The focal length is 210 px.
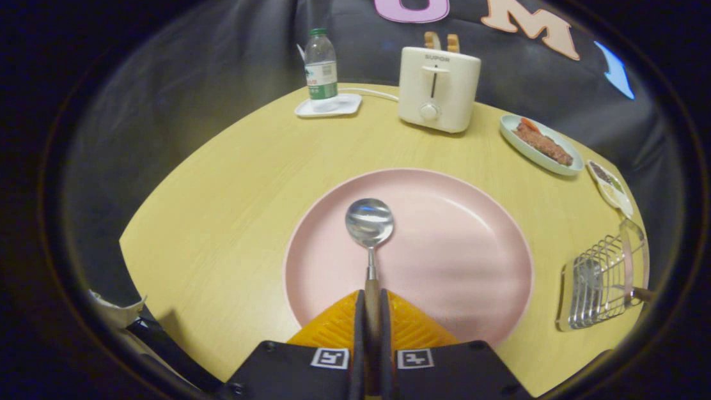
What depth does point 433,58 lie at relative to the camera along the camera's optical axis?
0.715ft

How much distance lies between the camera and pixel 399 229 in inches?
7.47

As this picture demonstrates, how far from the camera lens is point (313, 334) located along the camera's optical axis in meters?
0.083

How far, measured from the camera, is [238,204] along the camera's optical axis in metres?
0.246

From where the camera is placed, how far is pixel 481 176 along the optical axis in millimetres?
242

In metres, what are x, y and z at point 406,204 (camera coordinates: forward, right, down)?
(0.208, 0.051, 0.005)

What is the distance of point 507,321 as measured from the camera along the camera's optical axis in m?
0.101

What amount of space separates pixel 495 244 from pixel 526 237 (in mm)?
58

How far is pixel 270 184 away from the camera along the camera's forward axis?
26.5 cm

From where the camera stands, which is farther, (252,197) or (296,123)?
(296,123)

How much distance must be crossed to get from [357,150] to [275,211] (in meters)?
0.151

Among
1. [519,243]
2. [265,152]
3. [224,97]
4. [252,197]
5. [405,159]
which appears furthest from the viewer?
[224,97]

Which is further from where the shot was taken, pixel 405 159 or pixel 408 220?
pixel 405 159

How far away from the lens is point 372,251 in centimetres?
17.1

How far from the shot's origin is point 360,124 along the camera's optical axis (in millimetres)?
358

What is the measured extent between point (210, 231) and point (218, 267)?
0.063 metres

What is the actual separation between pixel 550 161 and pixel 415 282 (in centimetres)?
30.6

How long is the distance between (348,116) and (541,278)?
16.87 inches

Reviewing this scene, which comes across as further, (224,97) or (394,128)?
(224,97)

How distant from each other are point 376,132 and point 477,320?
32.6cm

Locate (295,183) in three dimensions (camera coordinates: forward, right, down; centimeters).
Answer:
(26.1, -7.8, -2.5)

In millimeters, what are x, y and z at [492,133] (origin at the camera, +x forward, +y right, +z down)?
(325, 258, -155)

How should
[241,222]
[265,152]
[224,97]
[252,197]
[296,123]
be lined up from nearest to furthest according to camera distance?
1. [241,222]
2. [252,197]
3. [265,152]
4. [296,123]
5. [224,97]
